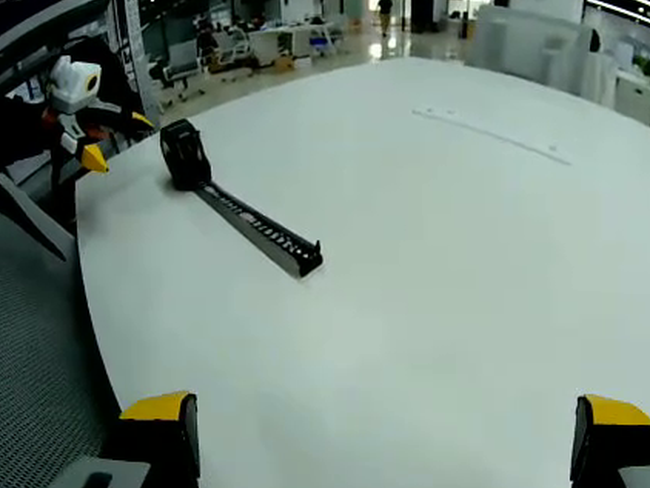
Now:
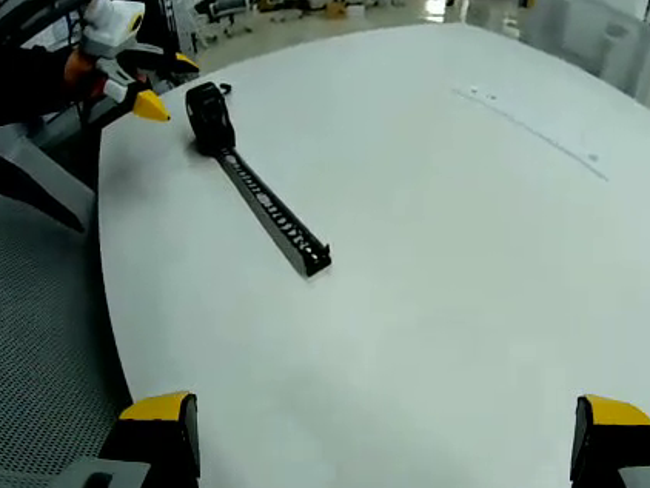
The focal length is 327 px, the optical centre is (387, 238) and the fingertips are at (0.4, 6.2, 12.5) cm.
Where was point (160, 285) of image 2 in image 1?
[148, 303]
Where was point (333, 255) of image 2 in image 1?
[323, 252]
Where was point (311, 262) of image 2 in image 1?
[304, 261]
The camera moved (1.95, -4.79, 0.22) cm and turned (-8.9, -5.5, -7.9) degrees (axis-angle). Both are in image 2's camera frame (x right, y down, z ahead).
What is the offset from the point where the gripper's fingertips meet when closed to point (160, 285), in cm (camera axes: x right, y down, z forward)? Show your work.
Same point in image 1: (148, 303)
Lens distortion: noticeable, but triangulation still works here
Corrected for the turn = (148, 303) rotated by (8.9, 5.5, 7.9) degrees = (193, 220)
Shift in y = 220 - 285 = -65 px
Pixels from centre = 220 - 238 = -18 px
Depth = (focal length * move down - pixels from centre * move ahead) / shift = (327 * (-4.79) - (-18) * 0.22) / (-65) = (-1566.33 - (-3.96)) / (-65) = -1562.37 / (-65) = 24.0 cm
Right of the camera ~ -20.2 cm
Down from the camera ~ 4.2 cm
From the fingertips = (right, down, depth) - fingertips = (-20.2, 4.2, 24.0) - (0.4, 6.2, 12.5) = (-20.6, -2.0, 11.5) cm
Between the fingers? no
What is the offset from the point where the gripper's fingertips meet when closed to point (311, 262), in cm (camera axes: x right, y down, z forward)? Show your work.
Same point in image 1: (304, 261)
Lens distortion: small
Corrected for the turn = (304, 261) rotated by (8.9, 5.5, 7.9) degrees = (338, 201)
Shift in y = 201 - 262 = -61 px
Pixels from centre = 201 - 238 = -37 px
Depth = (focal length * move down - pixels from centre * move ahead) / shift = (327 * (-4.79) - (-37) * 0.22) / (-61) = (-1566.33 - (-8.14)) / (-61) = -1558.19 / (-61) = 25.5 cm
Right of the camera = (x - centre x) * depth / focal length = (311 - 387) * 25.5 / 327 = -5.9 cm
Down from the camera = (y - centre y) * depth / focal length = (262 - 238) * 25.5 / 327 = 1.9 cm
From the fingertips = (right, down, depth) - fingertips = (-5.9, 1.9, 25.5) - (0.4, 6.2, 12.5) = (-6.3, -4.3, 13.0) cm
Between the fingers? no
